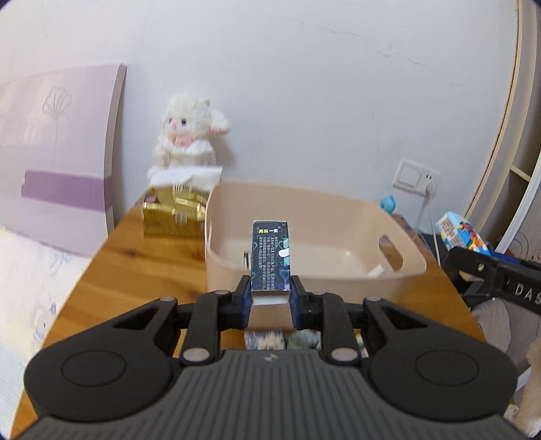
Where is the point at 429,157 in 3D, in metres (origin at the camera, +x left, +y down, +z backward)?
(-0.496, -0.195, -0.660)

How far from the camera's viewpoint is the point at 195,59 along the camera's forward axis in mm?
503

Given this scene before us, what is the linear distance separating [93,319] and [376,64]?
0.780 metres

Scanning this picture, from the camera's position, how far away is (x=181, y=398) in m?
0.042

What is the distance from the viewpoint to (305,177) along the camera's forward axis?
68.5 centimetres

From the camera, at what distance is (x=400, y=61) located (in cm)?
51.0

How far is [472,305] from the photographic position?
1.697ft

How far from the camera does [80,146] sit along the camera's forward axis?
1.631 ft

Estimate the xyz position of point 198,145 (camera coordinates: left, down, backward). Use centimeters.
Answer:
(15.6, -15.9, -50.6)

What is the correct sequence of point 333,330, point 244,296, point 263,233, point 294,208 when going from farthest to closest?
point 294,208 → point 263,233 → point 244,296 → point 333,330

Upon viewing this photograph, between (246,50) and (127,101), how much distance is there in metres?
0.337

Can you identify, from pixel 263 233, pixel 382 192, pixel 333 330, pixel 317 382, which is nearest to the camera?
pixel 317 382

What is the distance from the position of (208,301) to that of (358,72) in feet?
2.128

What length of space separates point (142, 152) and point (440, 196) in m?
0.957

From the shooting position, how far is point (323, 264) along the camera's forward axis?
45.6 cm

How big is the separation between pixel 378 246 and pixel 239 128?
1.415 ft

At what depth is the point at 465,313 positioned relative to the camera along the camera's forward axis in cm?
39.9

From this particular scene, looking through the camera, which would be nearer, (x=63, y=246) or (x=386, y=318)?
(x=386, y=318)

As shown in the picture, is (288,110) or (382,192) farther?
(382,192)

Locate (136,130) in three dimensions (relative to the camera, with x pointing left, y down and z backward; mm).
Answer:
(365, -244, -582)

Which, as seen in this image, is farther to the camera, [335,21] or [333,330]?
[335,21]

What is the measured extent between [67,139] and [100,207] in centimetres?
21.8

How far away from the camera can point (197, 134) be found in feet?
1.657
